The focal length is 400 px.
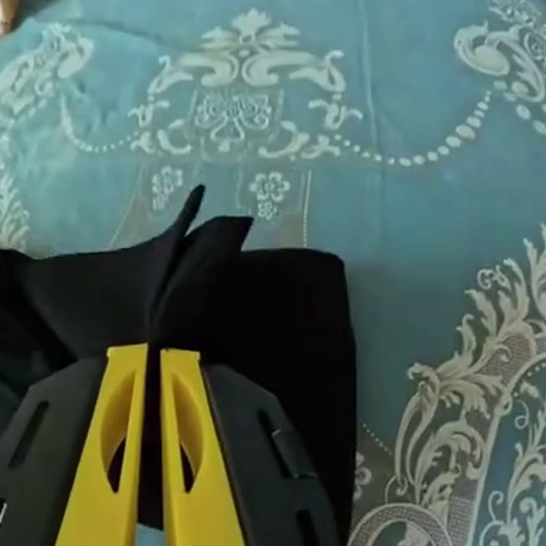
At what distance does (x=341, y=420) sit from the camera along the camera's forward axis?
0.872ft

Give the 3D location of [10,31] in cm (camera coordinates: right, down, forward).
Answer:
(-48.2, -53.7, 64.0)

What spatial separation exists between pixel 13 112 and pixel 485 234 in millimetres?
631

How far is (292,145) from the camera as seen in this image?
38.7cm

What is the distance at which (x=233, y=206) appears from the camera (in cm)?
36.5

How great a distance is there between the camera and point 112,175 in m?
0.41

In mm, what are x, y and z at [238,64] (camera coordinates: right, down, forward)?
(-26, -245, 448)

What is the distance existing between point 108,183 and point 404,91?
12.75 inches

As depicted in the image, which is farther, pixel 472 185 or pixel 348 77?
pixel 348 77

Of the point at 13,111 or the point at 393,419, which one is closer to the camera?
the point at 393,419

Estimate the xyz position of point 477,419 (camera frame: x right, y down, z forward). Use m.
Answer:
(0.151, 0.093, 0.261)

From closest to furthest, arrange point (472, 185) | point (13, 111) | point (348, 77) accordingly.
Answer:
point (472, 185) → point (348, 77) → point (13, 111)

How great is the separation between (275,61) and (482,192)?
25.8cm

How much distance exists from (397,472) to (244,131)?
1.099 ft

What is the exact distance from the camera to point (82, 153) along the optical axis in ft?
1.43

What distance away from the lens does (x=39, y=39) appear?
1.944ft

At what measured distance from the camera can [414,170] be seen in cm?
35.5

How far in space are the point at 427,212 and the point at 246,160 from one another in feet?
0.56

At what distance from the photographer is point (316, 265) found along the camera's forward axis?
31.4 cm

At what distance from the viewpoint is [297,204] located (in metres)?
0.36

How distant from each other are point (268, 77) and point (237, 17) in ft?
0.45

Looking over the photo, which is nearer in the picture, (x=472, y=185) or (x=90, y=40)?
(x=472, y=185)

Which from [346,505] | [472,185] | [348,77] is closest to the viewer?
[346,505]
